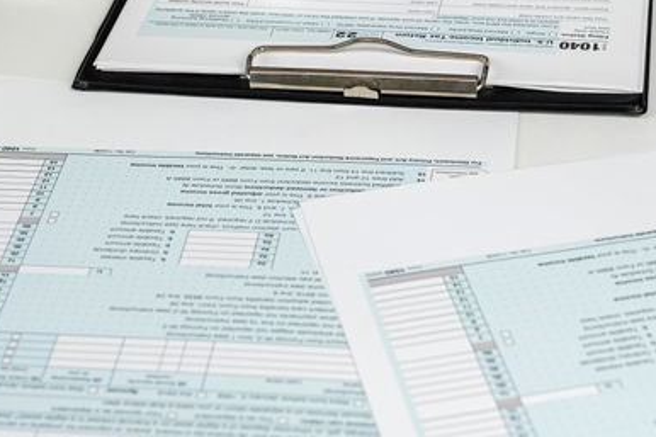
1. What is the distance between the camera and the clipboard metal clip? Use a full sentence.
The distance between the lens and the clipboard metal clip is 29.8 inches.
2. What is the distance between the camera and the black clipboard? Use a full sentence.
The distance between the lens and the black clipboard is 29.8 inches.
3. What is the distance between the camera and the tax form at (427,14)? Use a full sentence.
The distance between the lens and the tax form at (427,14) is 31.5 inches.
